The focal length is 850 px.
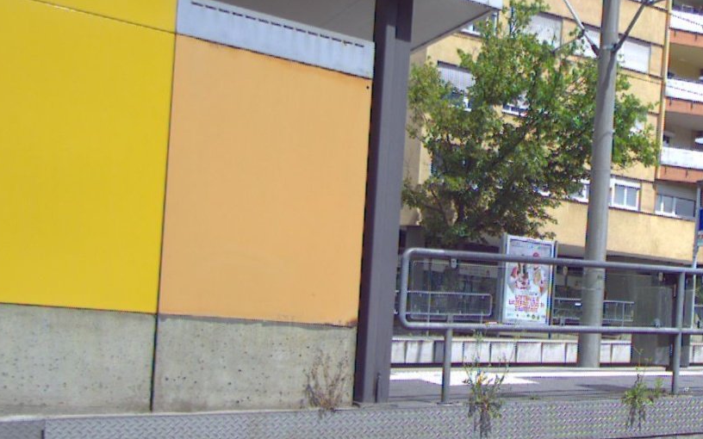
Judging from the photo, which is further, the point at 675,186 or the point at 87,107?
the point at 675,186

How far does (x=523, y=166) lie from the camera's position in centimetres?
2561

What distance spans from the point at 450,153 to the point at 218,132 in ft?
71.3

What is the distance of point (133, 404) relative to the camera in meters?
4.22

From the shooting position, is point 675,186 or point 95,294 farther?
point 675,186

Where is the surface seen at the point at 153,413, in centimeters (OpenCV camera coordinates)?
(-97, 92, 422)

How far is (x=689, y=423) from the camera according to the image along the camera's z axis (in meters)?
5.79

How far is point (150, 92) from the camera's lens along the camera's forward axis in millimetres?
4385

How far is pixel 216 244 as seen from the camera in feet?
14.7

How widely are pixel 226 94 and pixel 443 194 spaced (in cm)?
2360

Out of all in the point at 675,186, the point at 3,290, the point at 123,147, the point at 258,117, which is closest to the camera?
the point at 3,290

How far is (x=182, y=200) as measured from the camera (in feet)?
14.6

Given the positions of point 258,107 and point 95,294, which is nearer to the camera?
point 95,294

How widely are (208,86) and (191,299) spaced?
1049mm

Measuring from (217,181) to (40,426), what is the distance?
1426 mm

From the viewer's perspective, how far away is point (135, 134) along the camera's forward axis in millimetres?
4359

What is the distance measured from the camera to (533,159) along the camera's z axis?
90.9 feet

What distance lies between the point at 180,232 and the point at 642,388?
3295 millimetres

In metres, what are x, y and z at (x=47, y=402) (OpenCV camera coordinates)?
(-1.42, 0.83, 4.07)

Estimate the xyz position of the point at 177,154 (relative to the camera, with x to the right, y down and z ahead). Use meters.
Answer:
(-0.86, -0.31, 4.45)

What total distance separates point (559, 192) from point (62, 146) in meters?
24.4

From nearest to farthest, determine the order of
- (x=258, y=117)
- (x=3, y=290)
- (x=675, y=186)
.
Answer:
(x=3, y=290)
(x=258, y=117)
(x=675, y=186)

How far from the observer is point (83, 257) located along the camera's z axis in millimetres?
4207
